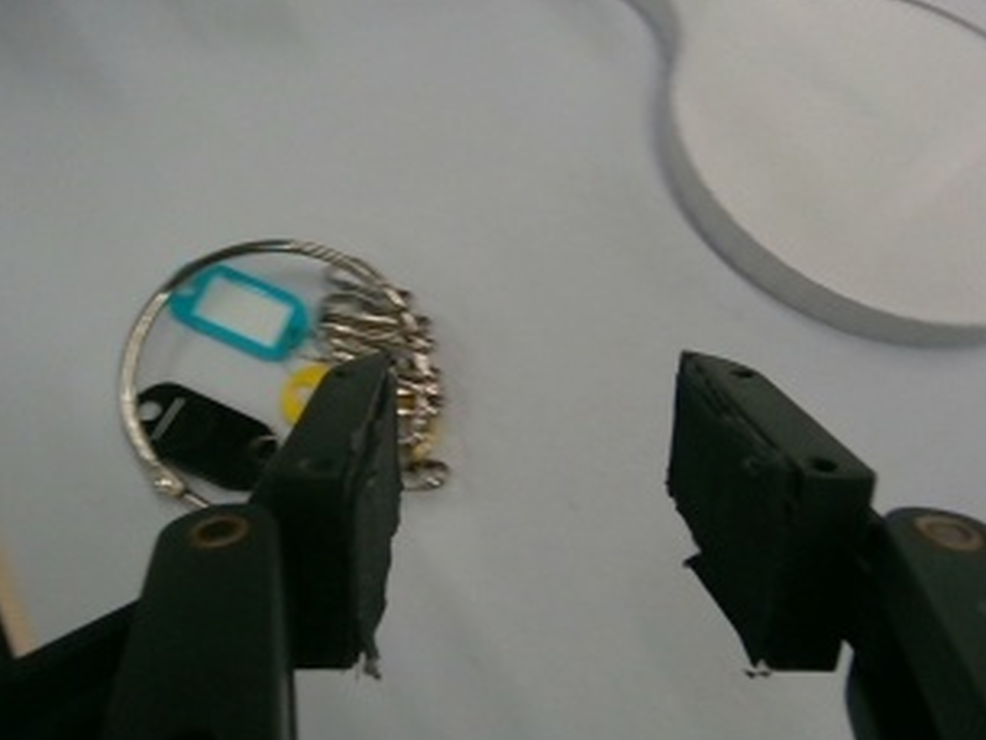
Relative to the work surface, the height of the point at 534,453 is 0.0 inches.
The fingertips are 3.8 inches off the work surface.
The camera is 7.9 inches above the work surface.
